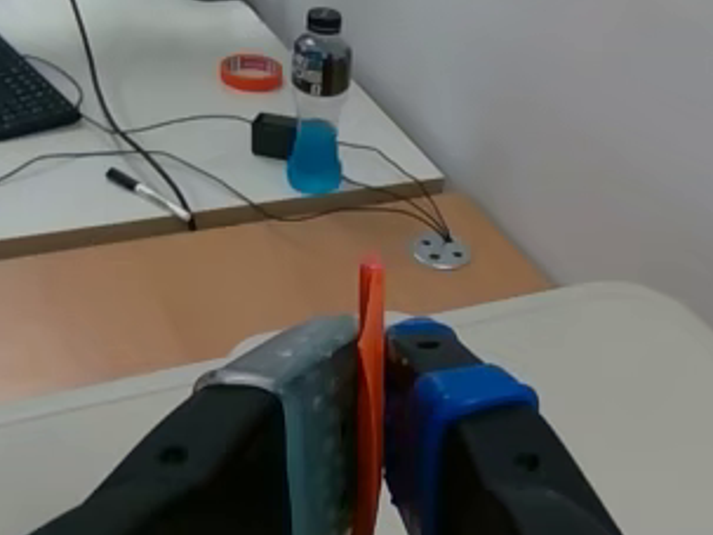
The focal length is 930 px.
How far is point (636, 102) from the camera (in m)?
0.91
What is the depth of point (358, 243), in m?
1.10
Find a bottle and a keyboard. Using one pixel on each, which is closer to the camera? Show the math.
Bottle: at (323, 57), depth ≈ 104.6 cm
Keyboard: at (5, 93), depth ≈ 119.6 cm
Depths: 104.6 < 119.6
Answer: bottle
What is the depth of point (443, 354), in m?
0.12
